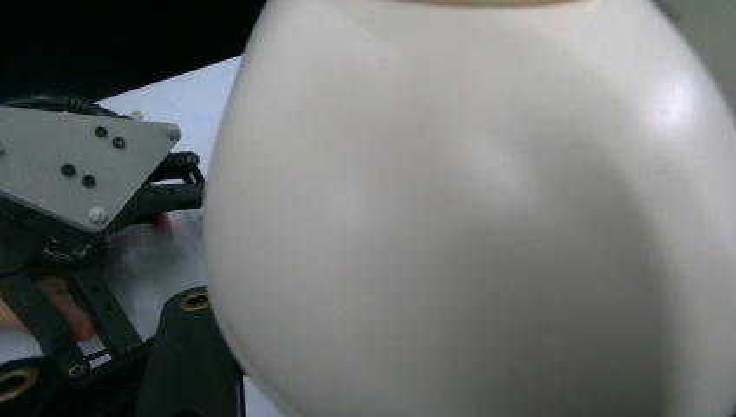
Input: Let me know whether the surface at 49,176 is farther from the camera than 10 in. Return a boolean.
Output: False
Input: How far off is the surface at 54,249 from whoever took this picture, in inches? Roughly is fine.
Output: 7 in or so.
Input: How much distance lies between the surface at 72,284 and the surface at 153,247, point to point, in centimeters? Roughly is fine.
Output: Straight line: 9 cm.
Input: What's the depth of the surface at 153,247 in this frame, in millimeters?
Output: I'd estimate 267 mm.
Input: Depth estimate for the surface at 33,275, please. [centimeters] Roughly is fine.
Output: 17 cm.
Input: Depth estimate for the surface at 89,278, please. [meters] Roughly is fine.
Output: 0.18 m from the camera.
